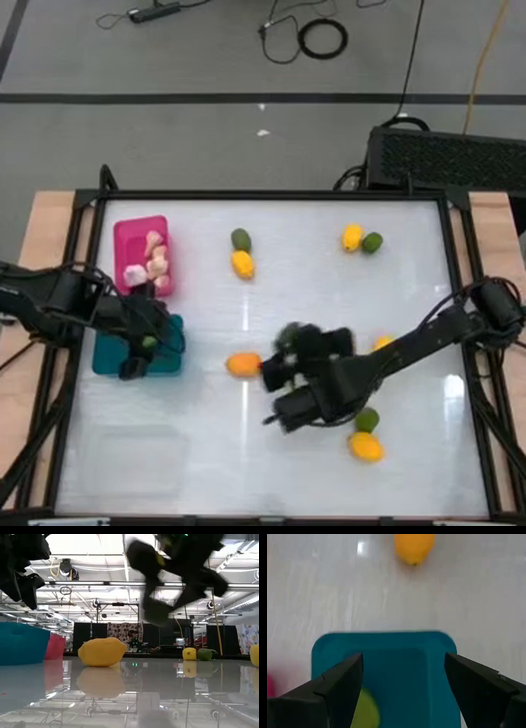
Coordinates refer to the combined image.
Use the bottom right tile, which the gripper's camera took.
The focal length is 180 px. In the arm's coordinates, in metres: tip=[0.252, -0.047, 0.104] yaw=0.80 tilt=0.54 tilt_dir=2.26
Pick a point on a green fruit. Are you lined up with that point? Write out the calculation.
Green fruit: pixel (366, 709)
Going straight down, the gripper lands at: (391, 664)
Error right in the picture ≈ -0.027 m
Error up in the picture ≈ -0.041 m
Picture right, in the arm's axes = (cos(yaw), sin(yaw)) = (cos(0.80), sin(0.80)) = (0.697, 0.717)
Picture up, in the arm's axes = (-sin(yaw), cos(yaw)) = (-0.717, 0.697)
Move = error right × picture right + error up × picture up = -0.027 × (0.697, 0.717) + (-0.041) × (-0.717, 0.697) = (0.011, -0.048) m
New position = tip + move = (0.252, -0.047) + (0.011, -0.048) = (0.263, -0.095) m
Distance to move = √(0.011² + (-0.048)²) = 0.049 m
Lined up (within 0.02 m)? 0.049 ≥ 0.02, so no
